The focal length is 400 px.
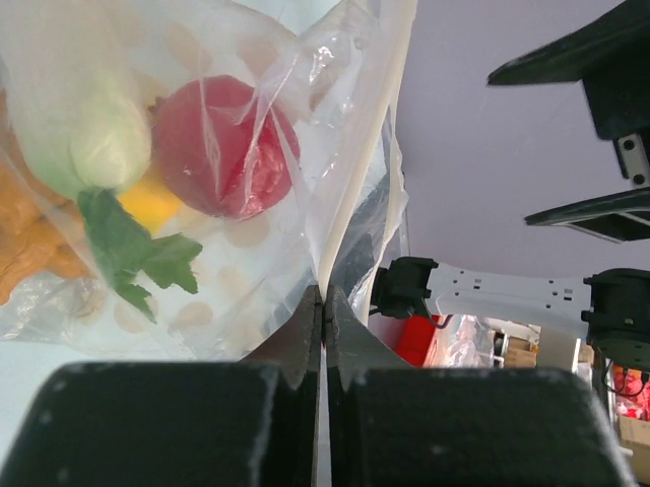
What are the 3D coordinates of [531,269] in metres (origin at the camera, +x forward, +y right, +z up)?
(0.824, 0.431, -0.066)

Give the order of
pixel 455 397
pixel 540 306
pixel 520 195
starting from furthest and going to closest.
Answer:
pixel 520 195 → pixel 540 306 → pixel 455 397

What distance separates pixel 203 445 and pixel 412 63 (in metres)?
0.78

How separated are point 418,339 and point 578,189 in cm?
44.7

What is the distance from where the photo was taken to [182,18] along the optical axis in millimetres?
200

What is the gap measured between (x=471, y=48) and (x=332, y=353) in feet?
2.33

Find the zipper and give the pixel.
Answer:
(346, 209)

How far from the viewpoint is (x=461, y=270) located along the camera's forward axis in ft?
1.80

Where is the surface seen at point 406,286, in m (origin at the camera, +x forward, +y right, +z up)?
(0.569, 0.115, -0.069)

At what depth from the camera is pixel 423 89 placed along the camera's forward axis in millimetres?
732

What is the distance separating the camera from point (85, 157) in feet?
0.48

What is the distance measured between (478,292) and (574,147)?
349 mm

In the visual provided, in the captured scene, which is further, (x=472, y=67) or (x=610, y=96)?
(x=472, y=67)

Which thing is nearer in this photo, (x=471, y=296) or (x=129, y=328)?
(x=129, y=328)

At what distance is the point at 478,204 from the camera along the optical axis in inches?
31.62

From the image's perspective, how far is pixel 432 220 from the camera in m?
0.87

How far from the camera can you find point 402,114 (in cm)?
77.5

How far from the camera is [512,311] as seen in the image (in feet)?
1.63
